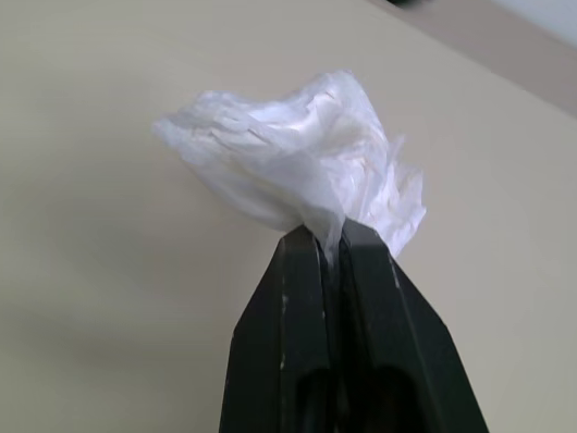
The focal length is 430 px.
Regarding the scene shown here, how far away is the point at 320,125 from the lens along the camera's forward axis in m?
0.105

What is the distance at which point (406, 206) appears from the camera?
117mm

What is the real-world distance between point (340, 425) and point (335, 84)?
0.081m

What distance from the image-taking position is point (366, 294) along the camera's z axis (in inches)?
2.62

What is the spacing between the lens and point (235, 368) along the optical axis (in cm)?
6.1

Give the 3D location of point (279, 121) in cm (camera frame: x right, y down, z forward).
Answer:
(-0.2, -2.2, 9.8)

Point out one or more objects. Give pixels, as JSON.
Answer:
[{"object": "crumpled white tissue", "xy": [298, 158]}]

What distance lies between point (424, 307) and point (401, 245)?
0.048 m

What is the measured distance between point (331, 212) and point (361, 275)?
0.017 metres

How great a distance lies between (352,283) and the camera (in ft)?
0.227

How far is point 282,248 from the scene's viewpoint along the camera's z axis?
7.6 centimetres

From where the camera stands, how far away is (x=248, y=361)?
0.061 m

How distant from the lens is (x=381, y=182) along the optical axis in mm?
111

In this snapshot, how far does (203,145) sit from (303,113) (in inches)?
1.02

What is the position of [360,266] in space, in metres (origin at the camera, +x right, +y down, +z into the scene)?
(0.012, 0.008, 0.071)
